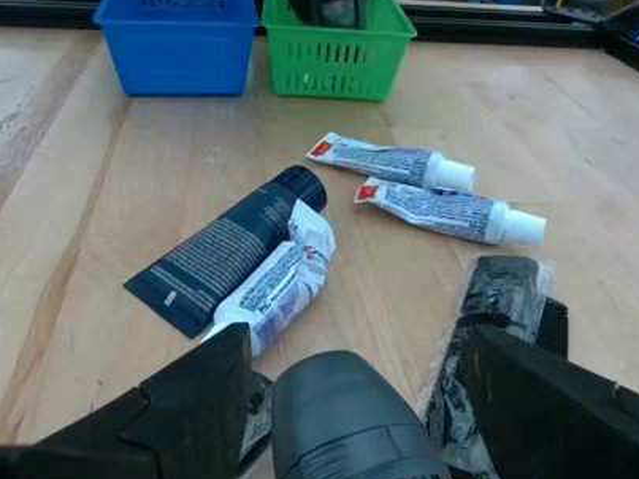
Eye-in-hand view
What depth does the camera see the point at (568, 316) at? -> 23.9 centimeters
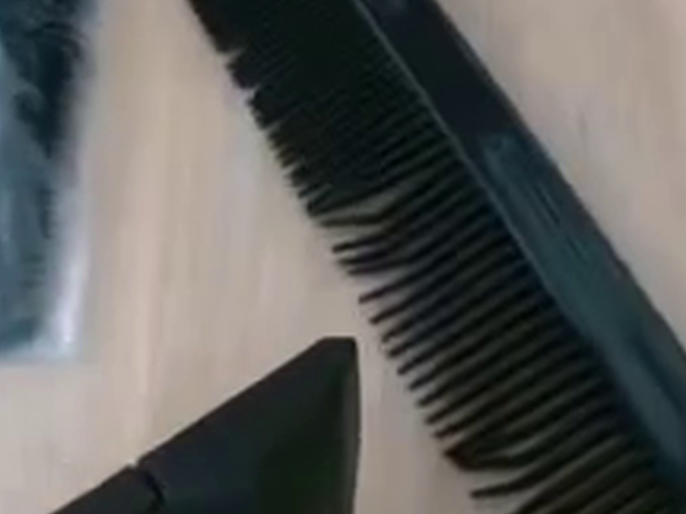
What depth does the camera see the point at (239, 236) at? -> 13.9 centimeters
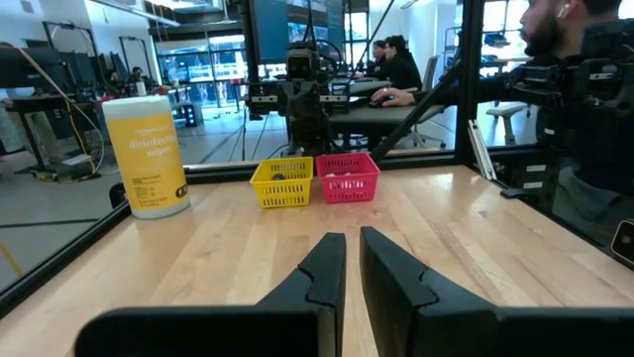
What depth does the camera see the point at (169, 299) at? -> 37.4 centimeters
